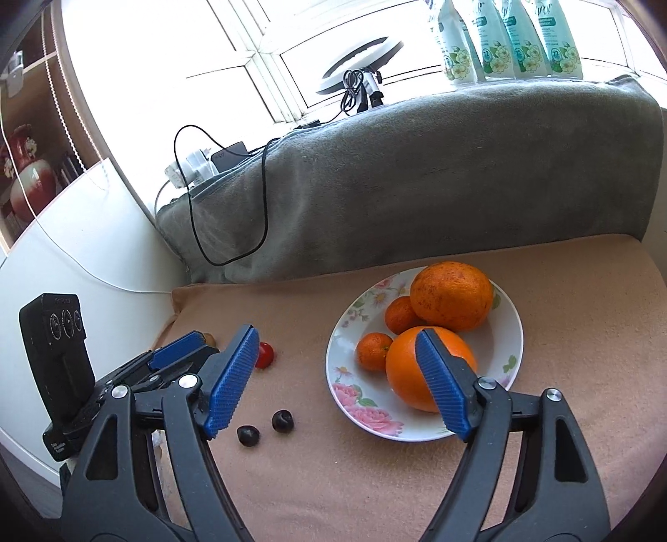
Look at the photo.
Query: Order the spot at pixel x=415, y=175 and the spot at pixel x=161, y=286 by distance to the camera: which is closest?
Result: Looks like the spot at pixel x=415, y=175.
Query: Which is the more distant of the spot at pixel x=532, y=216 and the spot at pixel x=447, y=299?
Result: The spot at pixel x=532, y=216.
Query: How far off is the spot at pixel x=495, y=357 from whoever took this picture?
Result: Approximately 17.1 cm.
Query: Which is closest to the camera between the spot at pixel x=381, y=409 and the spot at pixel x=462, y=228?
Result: The spot at pixel x=381, y=409, it seems.
